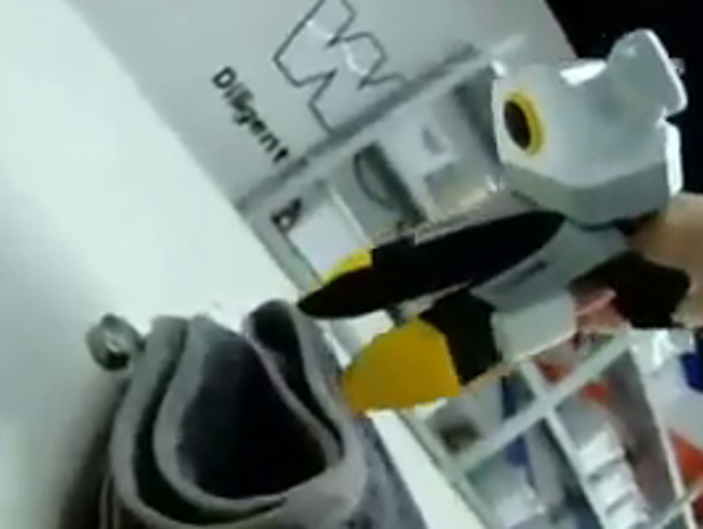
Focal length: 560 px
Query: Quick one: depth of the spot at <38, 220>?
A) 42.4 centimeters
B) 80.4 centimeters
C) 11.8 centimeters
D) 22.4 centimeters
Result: D
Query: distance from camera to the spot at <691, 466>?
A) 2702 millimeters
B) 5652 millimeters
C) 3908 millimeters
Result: C
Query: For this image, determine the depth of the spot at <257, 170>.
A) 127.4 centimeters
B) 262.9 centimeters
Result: B
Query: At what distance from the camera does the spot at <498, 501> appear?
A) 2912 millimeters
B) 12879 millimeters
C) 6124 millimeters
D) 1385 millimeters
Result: A
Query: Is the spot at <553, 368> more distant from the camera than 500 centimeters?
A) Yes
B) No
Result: B
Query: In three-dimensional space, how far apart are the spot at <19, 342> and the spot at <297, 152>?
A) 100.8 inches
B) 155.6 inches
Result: A
